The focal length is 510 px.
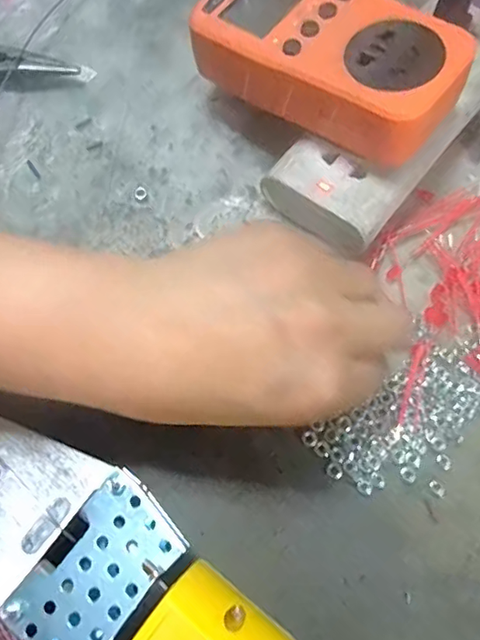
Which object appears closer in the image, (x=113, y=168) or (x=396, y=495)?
(x=396, y=495)

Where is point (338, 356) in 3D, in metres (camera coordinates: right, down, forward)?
(0.031, 0.012, 0.164)

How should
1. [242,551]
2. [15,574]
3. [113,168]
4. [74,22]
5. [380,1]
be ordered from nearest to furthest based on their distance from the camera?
[15,574] < [242,551] < [380,1] < [113,168] < [74,22]

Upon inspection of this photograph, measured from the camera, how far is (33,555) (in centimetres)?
20.0

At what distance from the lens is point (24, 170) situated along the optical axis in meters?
0.28

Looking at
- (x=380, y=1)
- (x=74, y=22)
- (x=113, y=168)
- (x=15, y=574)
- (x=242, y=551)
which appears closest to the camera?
(x=15, y=574)

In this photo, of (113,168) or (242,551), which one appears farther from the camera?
(113,168)

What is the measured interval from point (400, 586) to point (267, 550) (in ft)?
0.19

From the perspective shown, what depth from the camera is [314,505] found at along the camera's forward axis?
23.1 centimetres

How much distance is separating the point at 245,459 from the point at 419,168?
0.541ft

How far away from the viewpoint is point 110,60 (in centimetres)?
31.0

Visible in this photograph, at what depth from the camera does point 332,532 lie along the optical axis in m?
0.23

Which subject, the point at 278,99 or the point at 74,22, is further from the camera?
the point at 74,22

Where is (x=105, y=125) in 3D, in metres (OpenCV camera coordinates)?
(-0.078, -0.111, 0.296)

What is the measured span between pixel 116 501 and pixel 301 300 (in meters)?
0.11

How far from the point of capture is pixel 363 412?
0.24 meters

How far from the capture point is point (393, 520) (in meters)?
0.23

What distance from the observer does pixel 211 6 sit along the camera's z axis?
0.26 meters

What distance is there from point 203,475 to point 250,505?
25 millimetres

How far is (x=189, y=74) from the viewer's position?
309 mm

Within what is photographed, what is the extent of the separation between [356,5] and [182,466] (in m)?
0.23

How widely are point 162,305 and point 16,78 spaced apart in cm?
20.9

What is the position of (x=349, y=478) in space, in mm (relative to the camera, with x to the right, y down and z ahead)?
(50, 73, 234)
